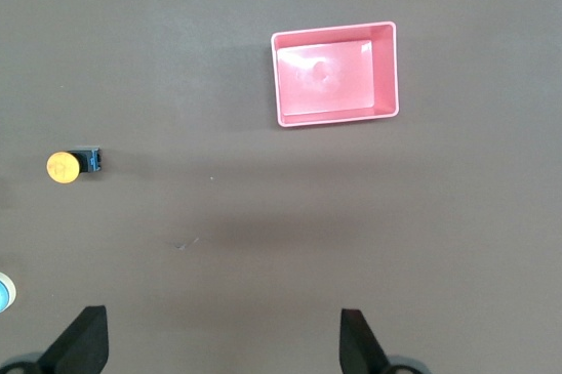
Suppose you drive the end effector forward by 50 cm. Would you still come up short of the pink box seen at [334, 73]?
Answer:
no
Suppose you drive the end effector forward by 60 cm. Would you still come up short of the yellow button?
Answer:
no
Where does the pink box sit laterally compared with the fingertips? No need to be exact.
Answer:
12 cm to the right
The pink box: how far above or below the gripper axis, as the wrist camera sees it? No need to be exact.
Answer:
15 cm up
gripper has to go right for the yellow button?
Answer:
no
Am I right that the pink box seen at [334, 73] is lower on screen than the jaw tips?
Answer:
no
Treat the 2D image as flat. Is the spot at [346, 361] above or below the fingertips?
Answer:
below
